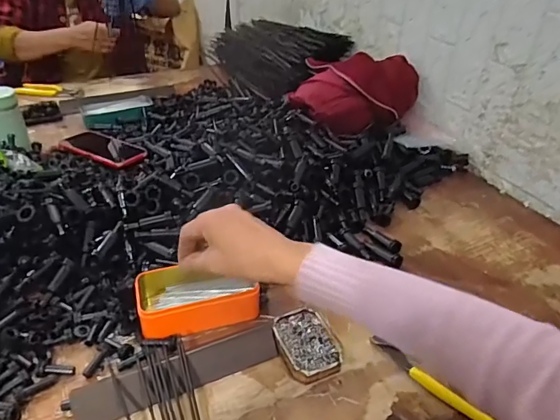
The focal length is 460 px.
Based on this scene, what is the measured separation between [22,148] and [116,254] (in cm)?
36.3

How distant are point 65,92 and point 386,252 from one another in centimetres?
86.9

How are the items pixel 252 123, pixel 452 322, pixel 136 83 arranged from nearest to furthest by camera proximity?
pixel 452 322 < pixel 252 123 < pixel 136 83

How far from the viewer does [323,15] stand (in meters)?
1.124

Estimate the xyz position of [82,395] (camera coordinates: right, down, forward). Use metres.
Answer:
(-0.197, 0.184, 0.458)

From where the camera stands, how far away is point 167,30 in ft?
6.088

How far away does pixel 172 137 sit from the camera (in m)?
0.846

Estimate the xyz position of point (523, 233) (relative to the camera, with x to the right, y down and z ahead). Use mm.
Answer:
(362, 35, 685)

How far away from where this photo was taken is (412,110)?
2.965 ft

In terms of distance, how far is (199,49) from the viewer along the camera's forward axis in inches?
74.19

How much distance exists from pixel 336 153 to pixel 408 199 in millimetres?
139

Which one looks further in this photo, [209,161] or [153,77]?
[153,77]

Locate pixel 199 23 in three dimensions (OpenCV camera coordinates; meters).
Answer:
(-0.321, -0.745, 1.841)

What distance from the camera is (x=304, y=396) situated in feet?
1.603

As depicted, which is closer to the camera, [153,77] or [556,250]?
[556,250]

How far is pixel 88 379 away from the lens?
50.0 centimetres

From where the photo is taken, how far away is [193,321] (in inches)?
21.82

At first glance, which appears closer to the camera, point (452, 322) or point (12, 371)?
point (452, 322)

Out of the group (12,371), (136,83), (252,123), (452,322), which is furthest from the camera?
(136,83)

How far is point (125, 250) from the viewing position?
2.044 feet

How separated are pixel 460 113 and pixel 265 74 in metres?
0.469

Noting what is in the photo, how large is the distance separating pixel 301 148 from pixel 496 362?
49.2cm

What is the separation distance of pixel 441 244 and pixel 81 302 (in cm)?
50.3
